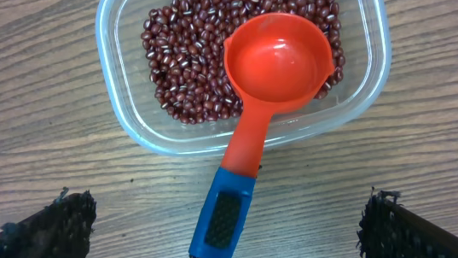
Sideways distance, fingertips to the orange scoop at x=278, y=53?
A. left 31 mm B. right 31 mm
B. right 31 mm
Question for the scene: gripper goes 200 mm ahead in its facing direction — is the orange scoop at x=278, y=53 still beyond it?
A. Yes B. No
B. No
